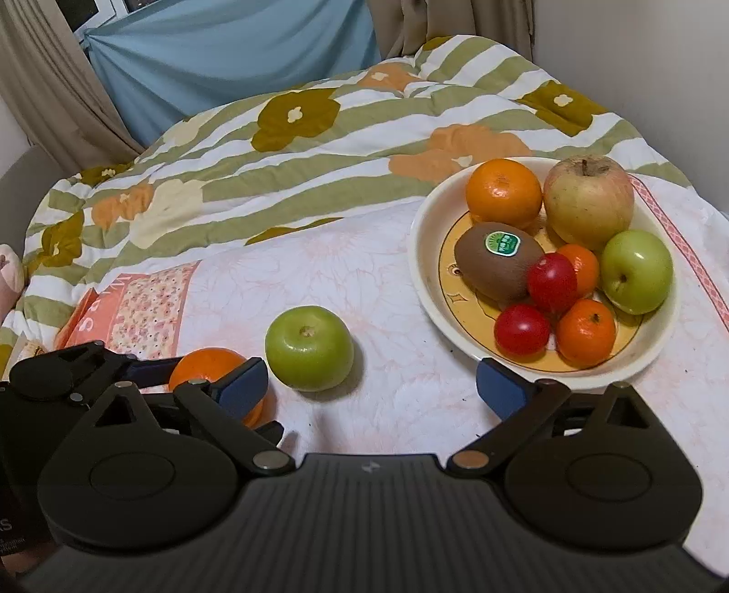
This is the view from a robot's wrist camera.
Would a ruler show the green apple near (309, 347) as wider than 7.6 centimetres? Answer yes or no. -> no
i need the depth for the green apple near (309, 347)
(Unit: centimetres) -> ~18 centimetres
